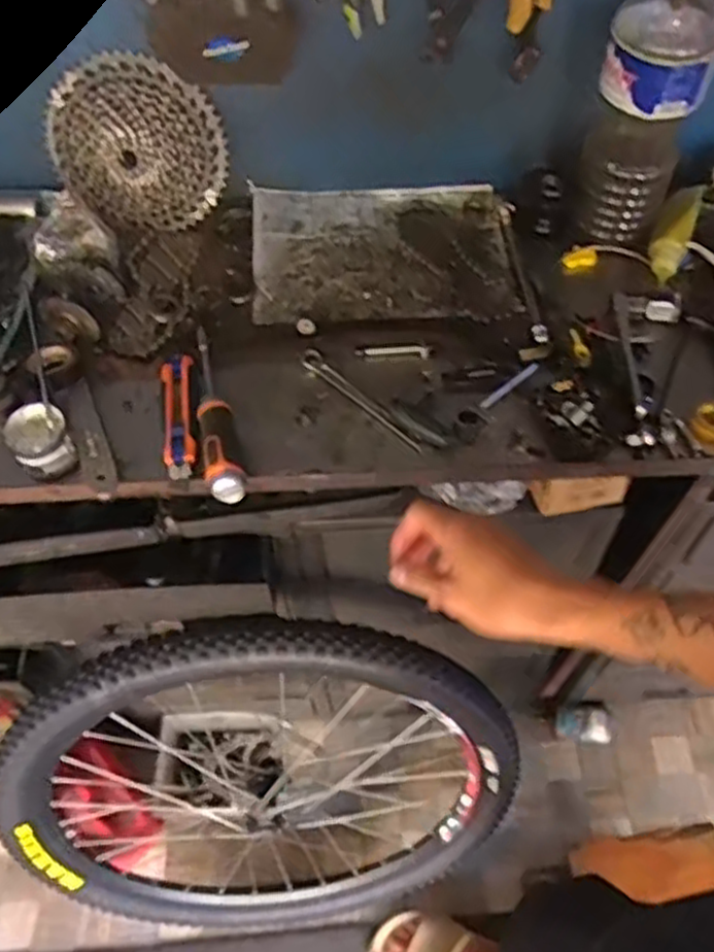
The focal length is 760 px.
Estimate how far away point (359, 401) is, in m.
0.76
